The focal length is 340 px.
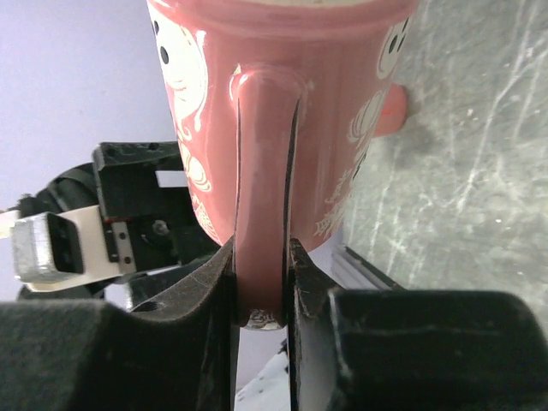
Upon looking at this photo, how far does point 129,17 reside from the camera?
55.2 centimetres

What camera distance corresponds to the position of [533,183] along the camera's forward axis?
246 mm

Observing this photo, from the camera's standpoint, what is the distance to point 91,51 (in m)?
0.550

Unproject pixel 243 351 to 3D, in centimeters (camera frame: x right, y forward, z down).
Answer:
(-7.6, 69.1, 30.6)

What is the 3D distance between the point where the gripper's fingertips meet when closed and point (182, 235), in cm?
15.7

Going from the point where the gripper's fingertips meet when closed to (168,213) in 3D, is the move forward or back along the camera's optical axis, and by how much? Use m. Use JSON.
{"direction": "forward", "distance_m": 0.138}

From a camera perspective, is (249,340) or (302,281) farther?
(249,340)

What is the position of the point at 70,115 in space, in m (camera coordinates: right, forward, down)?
(-0.351, 0.557, -0.147)

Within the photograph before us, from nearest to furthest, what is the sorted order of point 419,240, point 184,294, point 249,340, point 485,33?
point 184,294 → point 485,33 → point 419,240 → point 249,340

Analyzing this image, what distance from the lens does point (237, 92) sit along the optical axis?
9.0 cm

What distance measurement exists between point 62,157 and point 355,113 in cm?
60.7

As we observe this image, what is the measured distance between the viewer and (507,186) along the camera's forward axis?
0.269 metres

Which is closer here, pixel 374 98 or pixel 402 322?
pixel 402 322

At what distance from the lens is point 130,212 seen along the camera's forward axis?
0.267 meters

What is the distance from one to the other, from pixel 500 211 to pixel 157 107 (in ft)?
1.733

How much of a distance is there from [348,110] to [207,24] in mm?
46

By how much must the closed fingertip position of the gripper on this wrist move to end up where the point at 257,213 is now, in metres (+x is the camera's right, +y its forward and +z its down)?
(-0.004, -0.052, -0.014)

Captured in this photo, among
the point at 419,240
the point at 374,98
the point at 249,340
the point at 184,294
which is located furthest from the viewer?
the point at 249,340

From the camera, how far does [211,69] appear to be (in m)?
0.090

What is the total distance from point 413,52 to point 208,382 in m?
0.415

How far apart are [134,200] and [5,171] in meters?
0.443

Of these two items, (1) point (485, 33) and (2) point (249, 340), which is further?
(2) point (249, 340)

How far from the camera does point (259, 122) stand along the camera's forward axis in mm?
89

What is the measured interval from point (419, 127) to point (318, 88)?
0.333m

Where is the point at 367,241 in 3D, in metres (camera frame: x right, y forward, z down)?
(0.138, 0.532, 0.061)

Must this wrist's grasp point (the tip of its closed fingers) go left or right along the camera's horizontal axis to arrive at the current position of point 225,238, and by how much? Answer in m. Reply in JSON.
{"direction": "left", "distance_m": 0.021}

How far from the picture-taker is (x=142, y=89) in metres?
0.573
